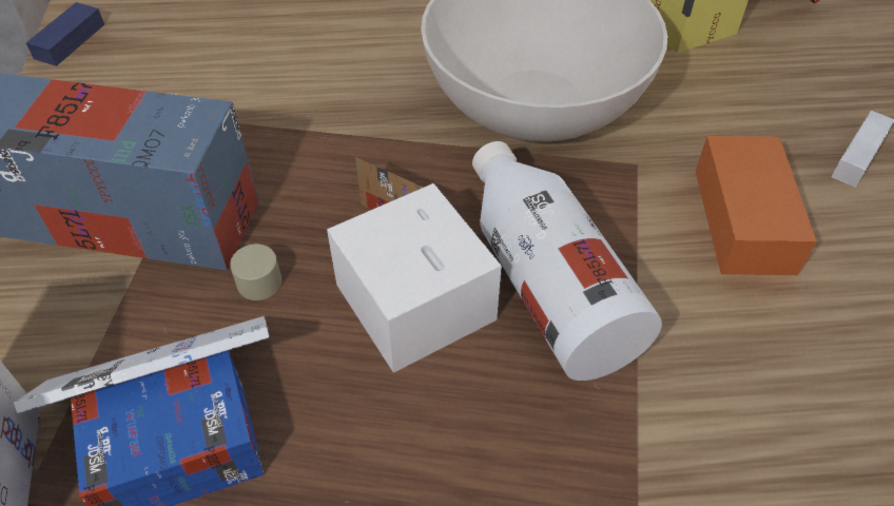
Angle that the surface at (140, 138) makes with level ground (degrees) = 0
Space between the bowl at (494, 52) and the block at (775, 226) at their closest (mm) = 58
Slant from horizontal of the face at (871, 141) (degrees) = 0
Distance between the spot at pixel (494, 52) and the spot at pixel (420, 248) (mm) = 271
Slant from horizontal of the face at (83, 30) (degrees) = 89
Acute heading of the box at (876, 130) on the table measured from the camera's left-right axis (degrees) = 53
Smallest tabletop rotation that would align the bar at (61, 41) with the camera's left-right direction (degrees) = 67
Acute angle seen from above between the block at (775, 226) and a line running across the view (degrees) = 89
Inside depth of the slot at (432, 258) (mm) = 5
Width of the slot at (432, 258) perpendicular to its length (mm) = 7
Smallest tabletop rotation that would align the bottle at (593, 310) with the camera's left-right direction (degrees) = 67
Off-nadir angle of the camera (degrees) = 39
